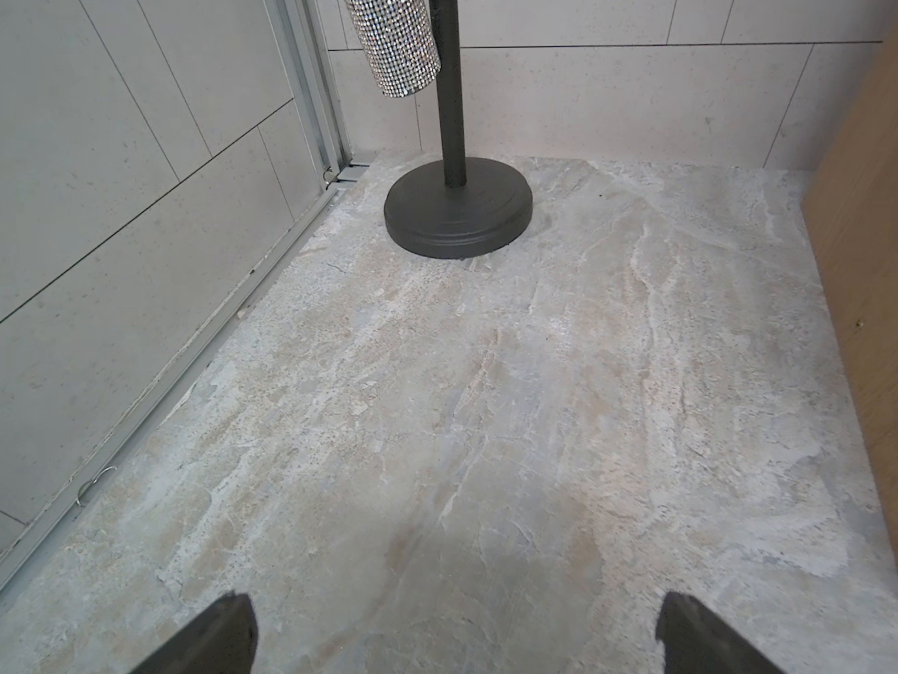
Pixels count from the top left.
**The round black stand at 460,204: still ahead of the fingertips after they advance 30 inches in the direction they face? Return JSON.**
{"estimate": false}

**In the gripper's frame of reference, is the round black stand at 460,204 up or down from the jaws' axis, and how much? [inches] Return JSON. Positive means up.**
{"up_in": 1.5}

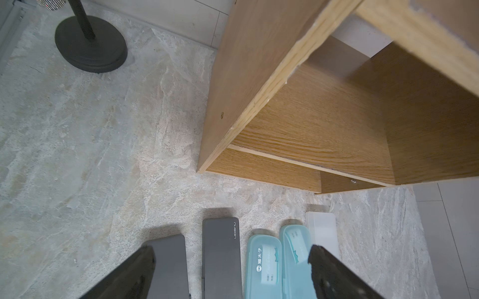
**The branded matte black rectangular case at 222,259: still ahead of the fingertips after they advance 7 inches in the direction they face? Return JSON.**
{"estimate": false}

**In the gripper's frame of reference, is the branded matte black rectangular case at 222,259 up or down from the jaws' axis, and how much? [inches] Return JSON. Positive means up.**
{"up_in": -7.7}

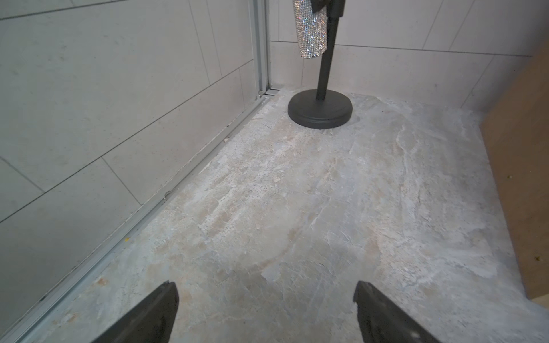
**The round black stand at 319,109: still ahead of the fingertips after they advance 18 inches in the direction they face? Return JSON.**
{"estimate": false}

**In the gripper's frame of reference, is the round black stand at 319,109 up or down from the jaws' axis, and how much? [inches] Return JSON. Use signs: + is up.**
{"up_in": 1.6}

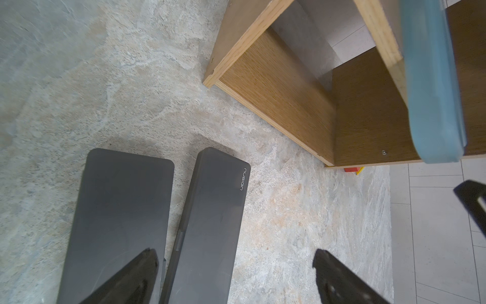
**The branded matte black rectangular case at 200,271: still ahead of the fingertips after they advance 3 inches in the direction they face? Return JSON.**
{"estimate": false}

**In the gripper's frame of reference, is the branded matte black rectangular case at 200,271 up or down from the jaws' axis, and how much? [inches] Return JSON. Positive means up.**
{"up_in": -3.5}

